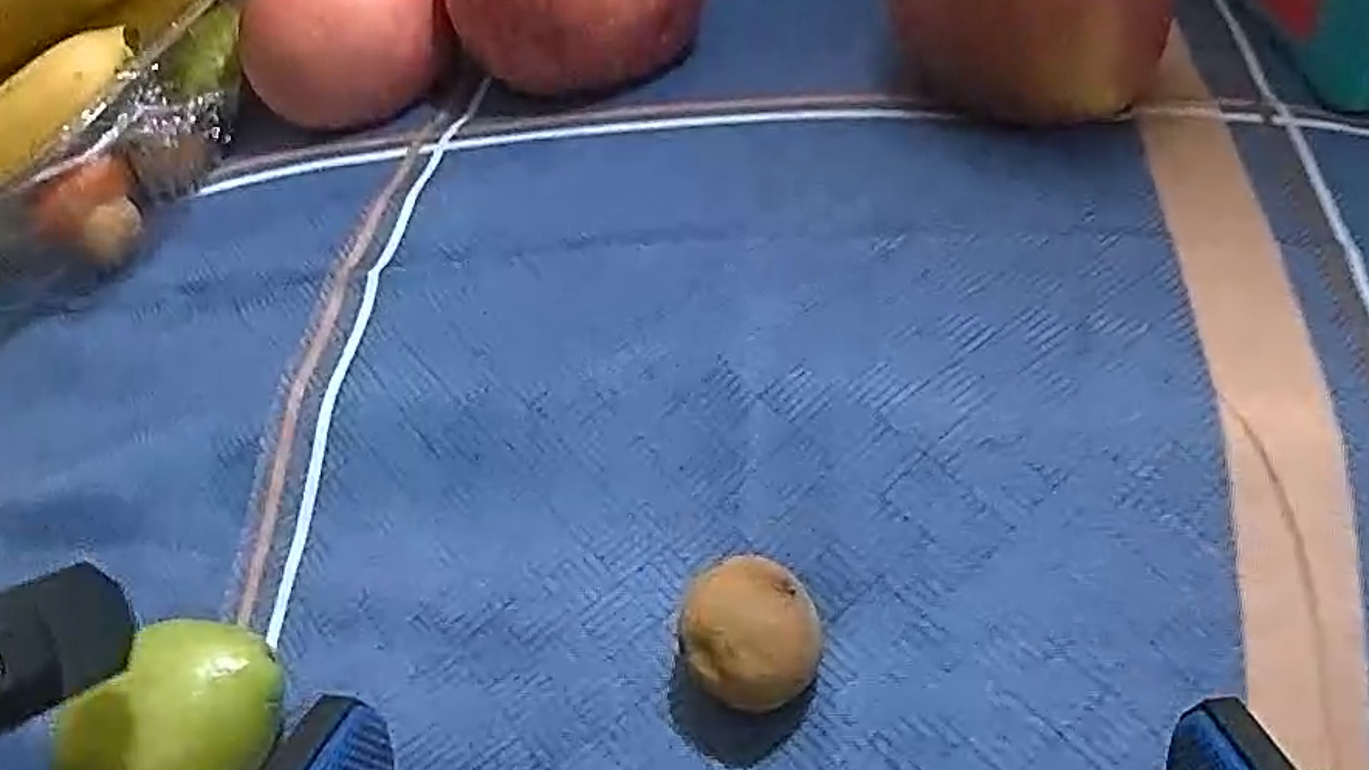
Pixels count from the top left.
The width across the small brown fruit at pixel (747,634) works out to 23 millimetres.
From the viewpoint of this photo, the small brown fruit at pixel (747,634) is 148 millimetres away.
